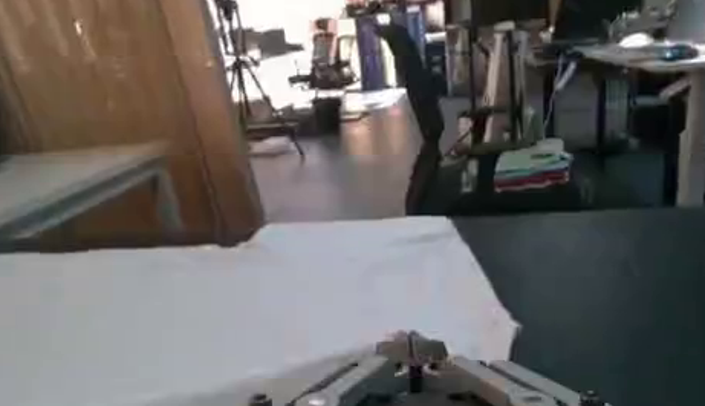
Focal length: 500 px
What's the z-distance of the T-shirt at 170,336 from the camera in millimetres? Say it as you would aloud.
three hundred sixty-six millimetres
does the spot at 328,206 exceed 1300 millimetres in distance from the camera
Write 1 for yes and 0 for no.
1
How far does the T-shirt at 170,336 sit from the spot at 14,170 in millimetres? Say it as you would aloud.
one thousand thirty-six millimetres
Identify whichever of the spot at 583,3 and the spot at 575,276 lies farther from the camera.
the spot at 583,3
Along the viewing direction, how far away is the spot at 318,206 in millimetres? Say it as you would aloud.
three thousand one hundred sixty-six millimetres
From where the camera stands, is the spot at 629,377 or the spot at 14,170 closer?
the spot at 629,377
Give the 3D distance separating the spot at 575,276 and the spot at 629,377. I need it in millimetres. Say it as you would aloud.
one hundred twelve millimetres
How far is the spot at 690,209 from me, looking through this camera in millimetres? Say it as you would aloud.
four hundred thirty millimetres
